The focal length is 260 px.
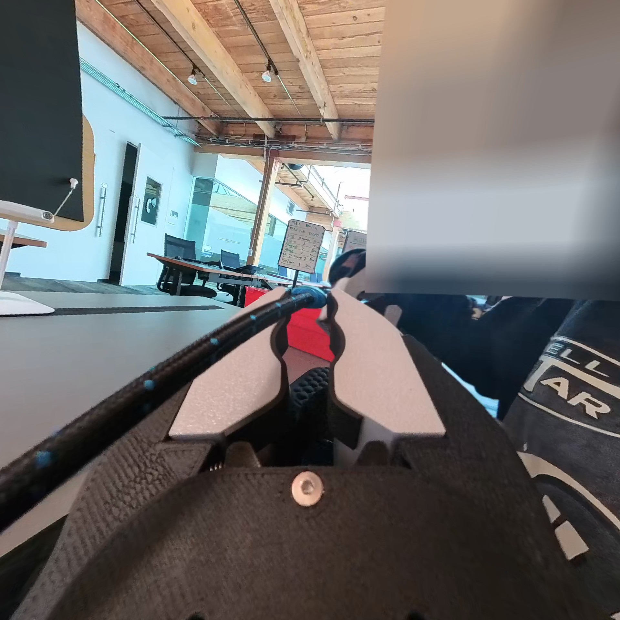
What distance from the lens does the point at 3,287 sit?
285.1 cm

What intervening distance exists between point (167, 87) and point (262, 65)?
5.565ft

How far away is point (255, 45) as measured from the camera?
3190mm

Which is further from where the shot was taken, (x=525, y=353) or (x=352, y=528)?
(x=525, y=353)

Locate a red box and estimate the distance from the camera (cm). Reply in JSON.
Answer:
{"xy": [307, 330], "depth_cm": 55.8}

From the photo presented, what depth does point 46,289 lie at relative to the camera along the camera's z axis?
10.688ft

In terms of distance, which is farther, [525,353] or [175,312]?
[175,312]

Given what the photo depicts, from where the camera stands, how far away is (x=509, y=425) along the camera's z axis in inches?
9.42

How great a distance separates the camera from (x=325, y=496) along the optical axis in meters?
0.05

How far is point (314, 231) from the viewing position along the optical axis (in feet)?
5.69

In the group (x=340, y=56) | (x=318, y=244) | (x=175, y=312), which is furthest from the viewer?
(x=340, y=56)

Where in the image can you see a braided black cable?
(188,357)

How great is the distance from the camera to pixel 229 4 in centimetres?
275.0

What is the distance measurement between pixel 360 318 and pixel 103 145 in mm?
5648

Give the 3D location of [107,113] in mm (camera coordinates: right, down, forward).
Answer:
(-3064, -2966, 3933)

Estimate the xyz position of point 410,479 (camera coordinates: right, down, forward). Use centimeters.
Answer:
(2.0, 3.3, 5.1)

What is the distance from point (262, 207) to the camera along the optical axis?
4.98 metres

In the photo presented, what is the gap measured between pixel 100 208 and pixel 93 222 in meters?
0.25

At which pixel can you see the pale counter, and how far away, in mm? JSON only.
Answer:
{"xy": [84, 342], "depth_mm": 364}

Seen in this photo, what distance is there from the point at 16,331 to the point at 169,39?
4902 mm
